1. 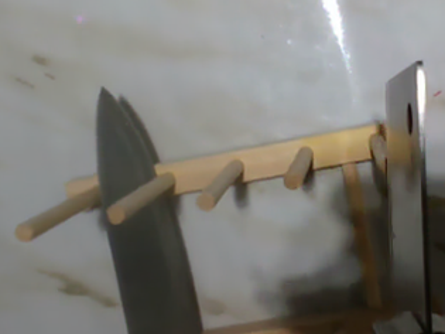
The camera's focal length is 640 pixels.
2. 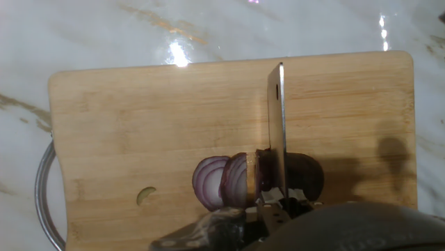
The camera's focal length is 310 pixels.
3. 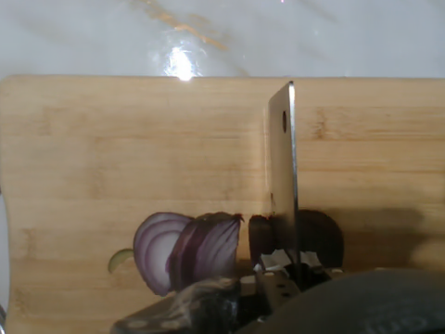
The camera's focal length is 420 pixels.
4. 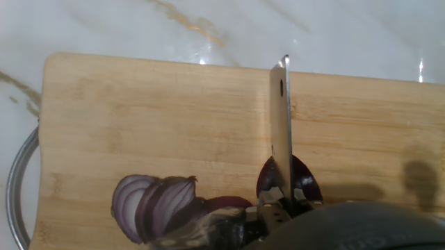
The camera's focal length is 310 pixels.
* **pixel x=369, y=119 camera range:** 249 mm.
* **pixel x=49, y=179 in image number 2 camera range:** 305 mm.
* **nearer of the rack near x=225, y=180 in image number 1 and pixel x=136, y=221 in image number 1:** The rack near x=225, y=180 in image number 1.
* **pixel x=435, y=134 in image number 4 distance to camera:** 248 mm.
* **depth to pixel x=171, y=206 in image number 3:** 269 mm.
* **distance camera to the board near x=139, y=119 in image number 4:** 254 mm.
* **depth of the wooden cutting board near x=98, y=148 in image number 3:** 266 mm.
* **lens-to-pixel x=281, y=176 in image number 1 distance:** 397 mm.
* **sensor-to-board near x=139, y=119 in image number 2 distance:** 289 mm.
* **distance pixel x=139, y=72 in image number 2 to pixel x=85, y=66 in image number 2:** 59 mm.
